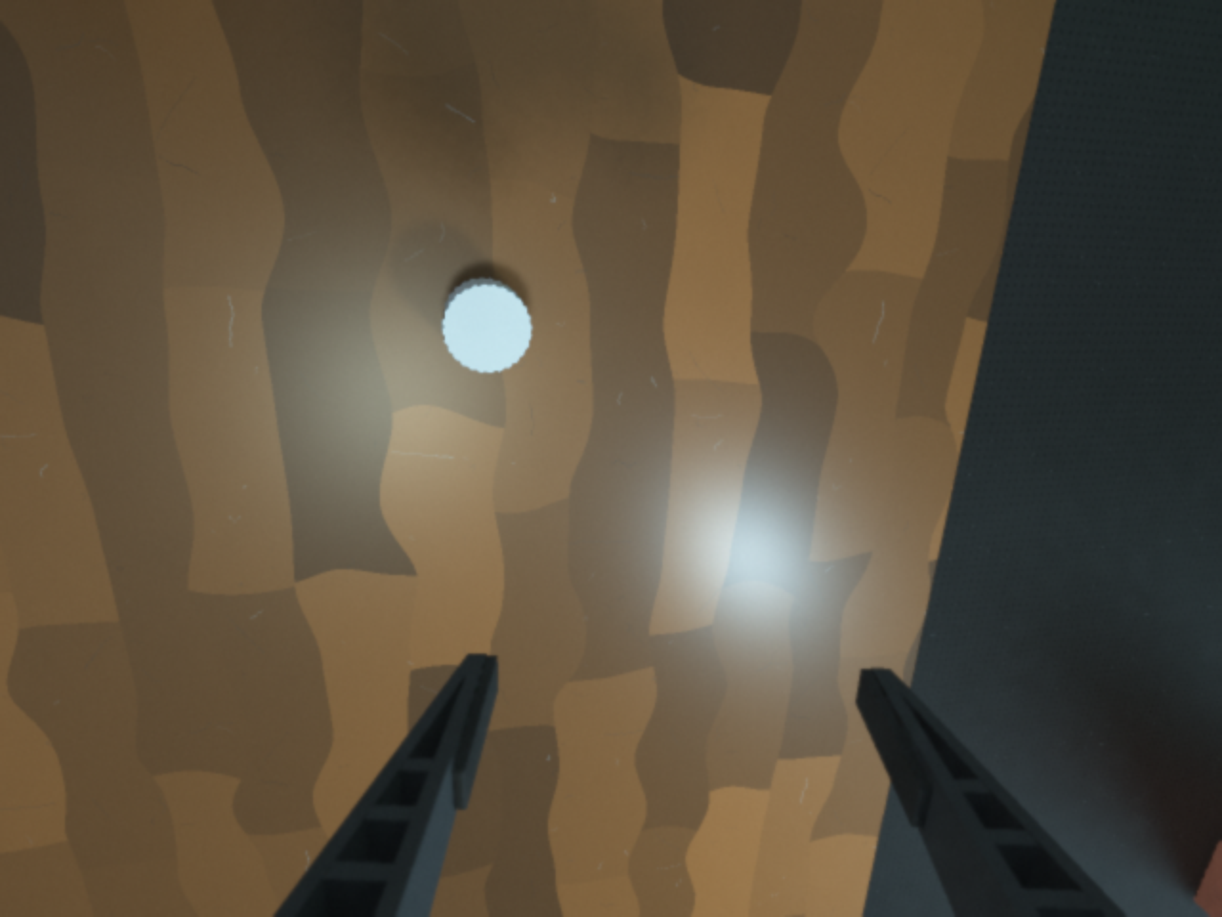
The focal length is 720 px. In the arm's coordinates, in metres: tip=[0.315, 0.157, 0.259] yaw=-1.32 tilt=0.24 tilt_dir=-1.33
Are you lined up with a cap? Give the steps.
Cap: pixel (485, 325)
Spot straight below the gripper: (515, 345)
Gap right in the picture: about -0.015 m
Gap up in the picture: about 0.014 m
Picture right, in the arm's axes = (cos(yaw), sin(yaw)) = (cos(-1.32), sin(-1.32)) = (0.248, -0.969)
Picture up, in the arm's axes = (-sin(yaw), cos(yaw)) = (0.969, 0.248)
Move = gap right * picture right + gap up * picture up = -0.015 * (0.248, -0.969) + 0.014 * (0.969, 0.248) = (0.010, 0.018) m
Goal = tip + move = (0.315, 0.157) + (0.010, 0.018) = (0.325, 0.175) m
Length of the move = sqrt(0.010^2 + 0.018^2) = 0.021 m
Lined up (within 0.02 m)? 0.021 >= 0.02, so no
